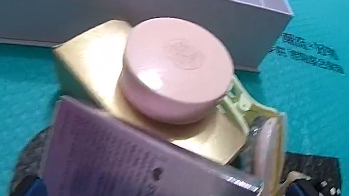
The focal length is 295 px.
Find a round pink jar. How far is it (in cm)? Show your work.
Location: (177, 77)
Edges: (123, 59), (230, 85)
Apparent size = sqrt((230 - 123)**2 + (85 - 59)**2) = 110 px
Physical size ~ 4.7 cm
Depth = focal length * physical size / apparent size = 295 * 4.7 / 110 = 12.6 cm
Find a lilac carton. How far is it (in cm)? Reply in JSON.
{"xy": [136, 192], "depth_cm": 10.4}
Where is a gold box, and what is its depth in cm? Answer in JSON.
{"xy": [97, 63], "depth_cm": 14.3}
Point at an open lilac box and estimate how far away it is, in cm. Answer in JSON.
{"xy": [117, 10], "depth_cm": 16.8}
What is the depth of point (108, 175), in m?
0.110
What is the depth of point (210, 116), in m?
0.139
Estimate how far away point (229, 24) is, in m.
0.180
